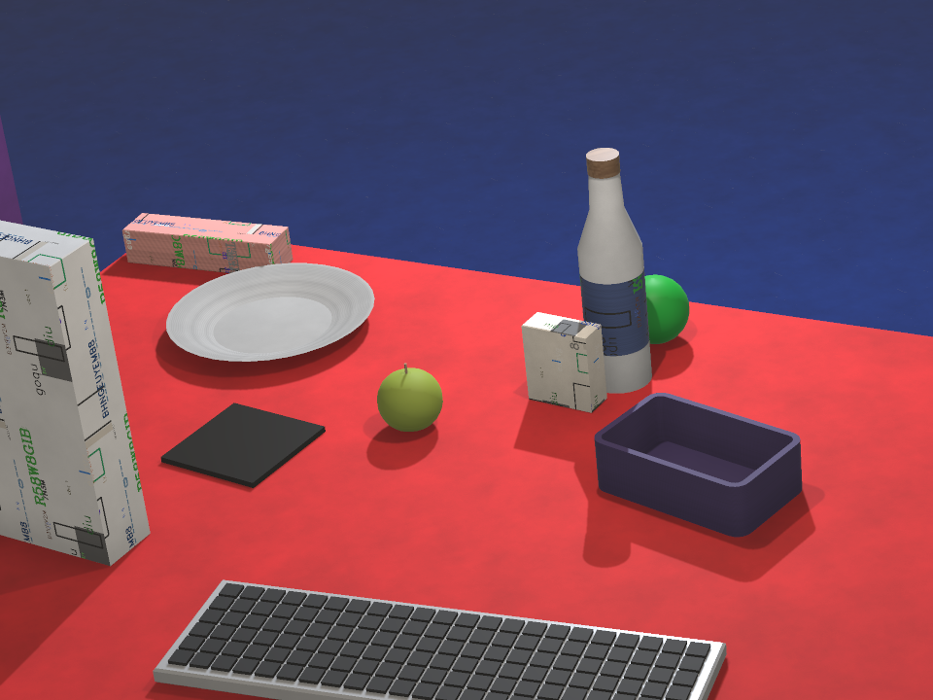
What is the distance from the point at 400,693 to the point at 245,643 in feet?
0.506

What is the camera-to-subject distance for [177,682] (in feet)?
6.180

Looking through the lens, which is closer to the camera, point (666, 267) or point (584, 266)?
point (584, 266)

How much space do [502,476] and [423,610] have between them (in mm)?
232

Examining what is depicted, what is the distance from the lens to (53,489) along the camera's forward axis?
6.702ft

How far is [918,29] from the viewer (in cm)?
463.9

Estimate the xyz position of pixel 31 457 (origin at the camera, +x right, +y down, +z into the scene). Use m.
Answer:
(-0.373, 0.092, 2.039)

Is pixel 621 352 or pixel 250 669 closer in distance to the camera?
pixel 250 669

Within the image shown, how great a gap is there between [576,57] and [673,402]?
265.6 centimetres

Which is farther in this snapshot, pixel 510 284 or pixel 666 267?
pixel 666 267

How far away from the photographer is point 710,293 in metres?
3.754

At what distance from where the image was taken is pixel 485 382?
2.270 metres

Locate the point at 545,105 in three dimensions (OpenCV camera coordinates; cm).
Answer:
(15.0, -46.2, 449.3)

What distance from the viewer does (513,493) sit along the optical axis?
2.089 m

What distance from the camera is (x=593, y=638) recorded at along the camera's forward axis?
1.857 metres

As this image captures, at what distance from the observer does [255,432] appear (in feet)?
7.281

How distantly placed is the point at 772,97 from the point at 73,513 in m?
2.612

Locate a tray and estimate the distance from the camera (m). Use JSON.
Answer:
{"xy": [699, 464], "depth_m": 2.095}

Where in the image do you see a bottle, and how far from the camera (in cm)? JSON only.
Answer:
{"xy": [614, 277], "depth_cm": 216.8}
